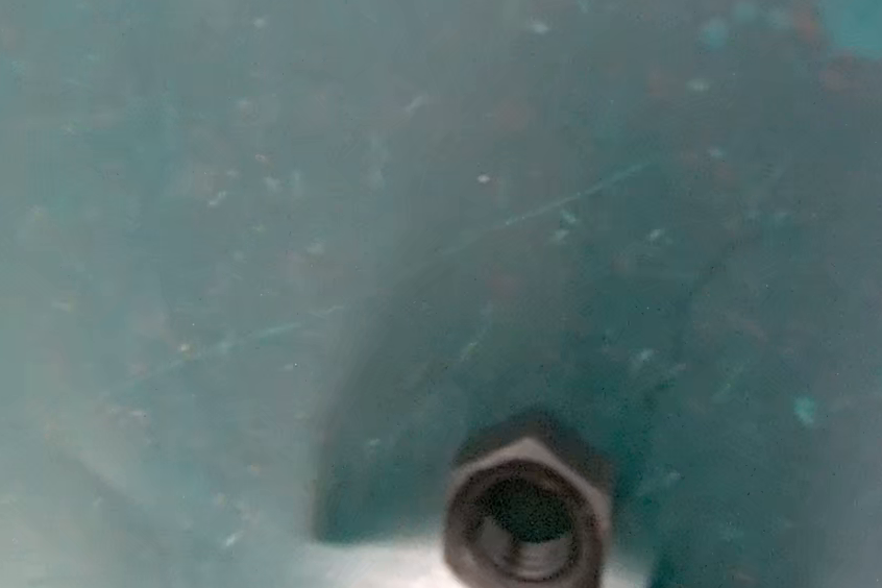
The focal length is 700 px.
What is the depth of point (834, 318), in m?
0.09
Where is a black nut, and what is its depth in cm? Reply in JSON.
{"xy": [527, 534], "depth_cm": 9.9}
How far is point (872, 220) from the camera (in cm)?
8.7
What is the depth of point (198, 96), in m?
0.11
